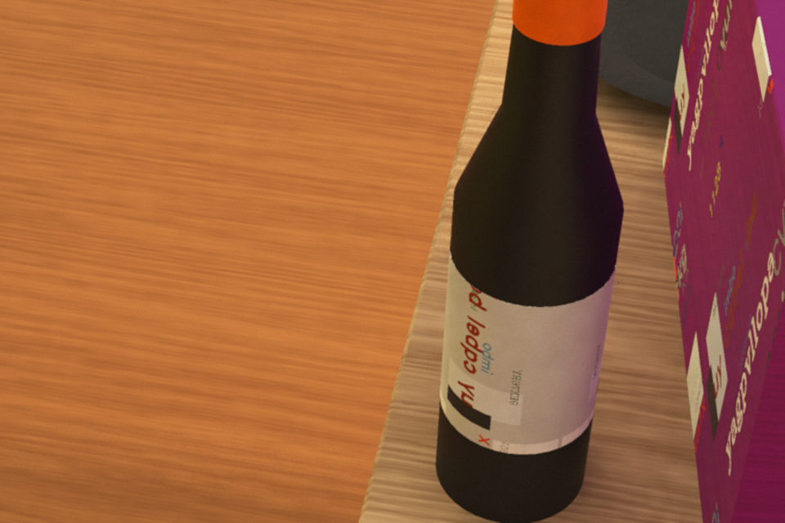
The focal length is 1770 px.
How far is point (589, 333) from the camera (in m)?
0.63
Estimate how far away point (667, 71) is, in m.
0.92
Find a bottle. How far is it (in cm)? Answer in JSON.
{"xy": [531, 277], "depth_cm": 60.5}
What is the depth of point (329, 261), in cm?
187.2
